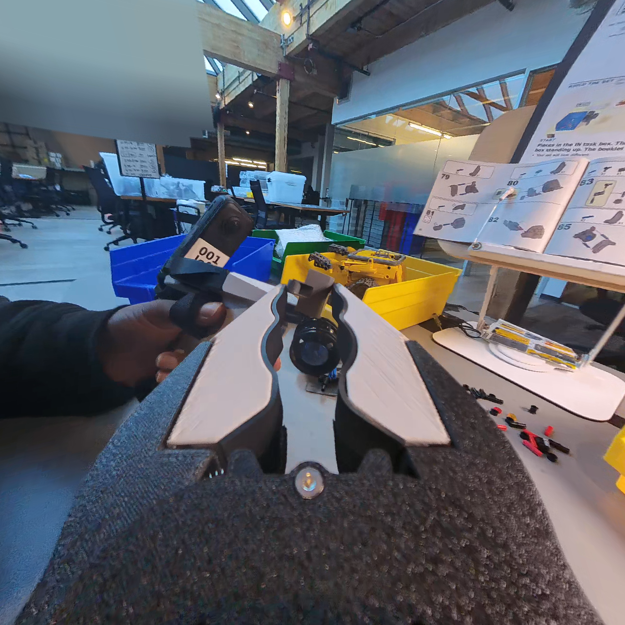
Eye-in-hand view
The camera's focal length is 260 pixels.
please estimate depth for the point at (170, 381)
In cm, please. Leave out the unit.
Answer:
7.8
Less than 11 centimeters from the camera: is that where the point at (58, 348) is?
Answer:
No
What's the depth to the point at (42, 243)? In cm, please. Leave out the unit.
Answer:
344.2
what is the distance from camera to the point at (413, 306) minus the distance to the point at (111, 313)
In cm, please. Leave out the unit.
Answer:
20.7
At what distance from the camera does the point at (463, 137) appear? In cm, please. Leave out the unit.
Answer:
374.2
dist the point at (58, 348) to the point at (42, 243)? In cm, please. Leave out the unit.
Answer:
470.5
